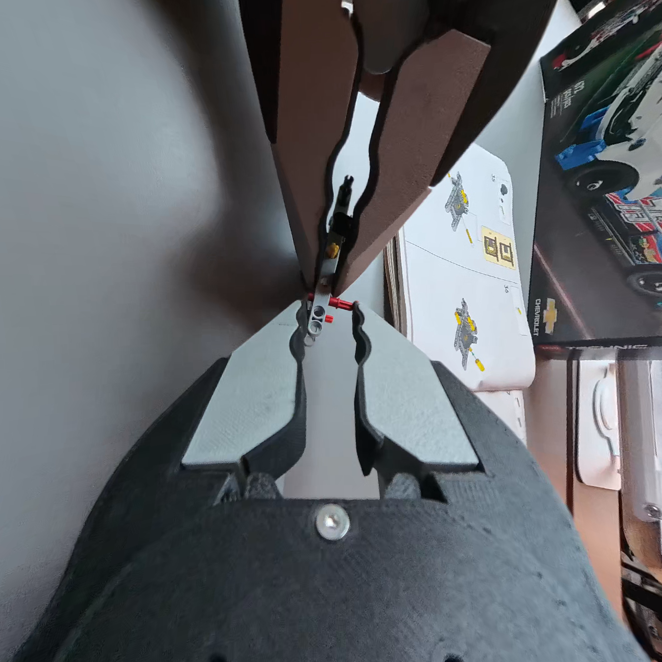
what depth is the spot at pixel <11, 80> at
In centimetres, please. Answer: 12.3 cm
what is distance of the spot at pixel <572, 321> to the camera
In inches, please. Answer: 11.6 in
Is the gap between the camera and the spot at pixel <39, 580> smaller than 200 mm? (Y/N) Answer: Y
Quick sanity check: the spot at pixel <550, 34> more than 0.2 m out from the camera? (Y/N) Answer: Y
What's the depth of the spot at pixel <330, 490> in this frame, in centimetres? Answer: 18.1 cm
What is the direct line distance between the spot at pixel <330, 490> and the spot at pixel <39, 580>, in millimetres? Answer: 136 mm
